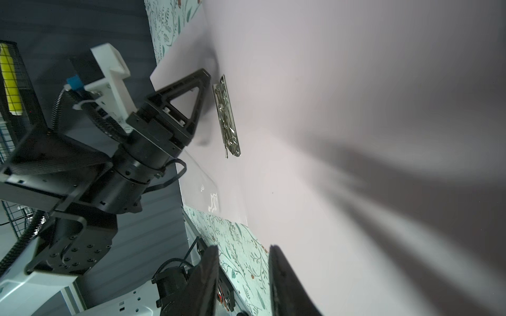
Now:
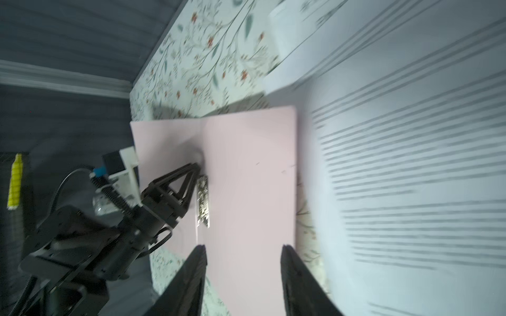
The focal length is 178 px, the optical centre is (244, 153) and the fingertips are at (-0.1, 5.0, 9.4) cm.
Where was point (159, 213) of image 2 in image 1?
[153, 138]
